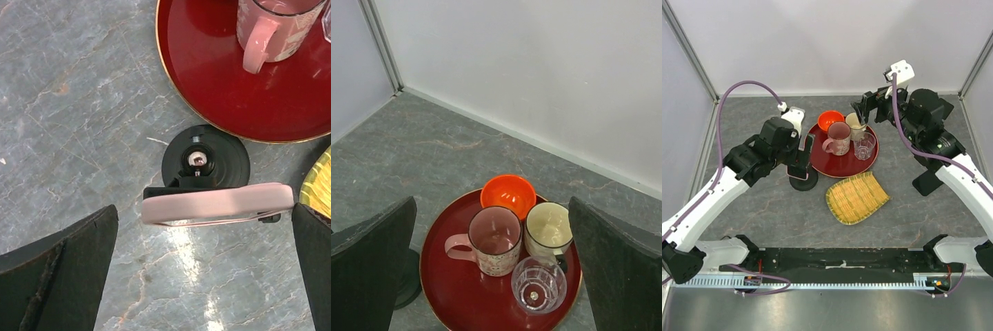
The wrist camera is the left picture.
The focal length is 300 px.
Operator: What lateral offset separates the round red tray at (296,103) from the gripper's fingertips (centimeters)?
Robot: right: 11.5 centimeters
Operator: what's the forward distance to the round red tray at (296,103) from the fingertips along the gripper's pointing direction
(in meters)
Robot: 0.233 meters
